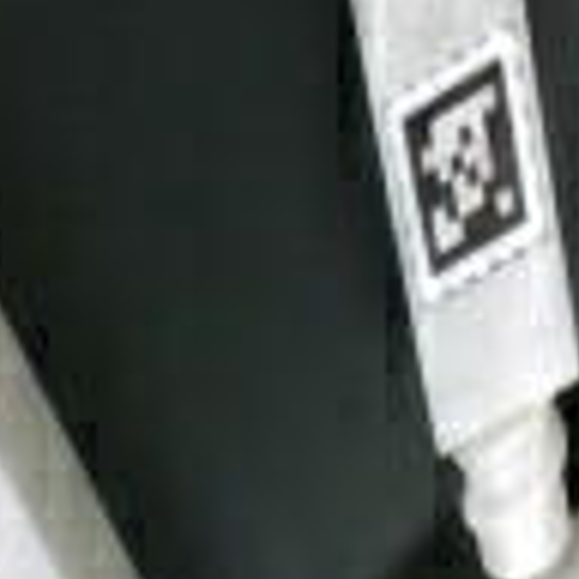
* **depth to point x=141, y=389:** 22.6 cm
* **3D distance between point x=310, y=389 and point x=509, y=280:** 5.4 cm
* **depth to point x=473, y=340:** 19.4 cm
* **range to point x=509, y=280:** 19.2 cm
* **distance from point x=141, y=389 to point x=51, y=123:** 4.1 cm
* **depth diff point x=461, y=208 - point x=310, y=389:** -3.7 cm
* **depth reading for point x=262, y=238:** 22.0 cm
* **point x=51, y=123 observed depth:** 21.5 cm
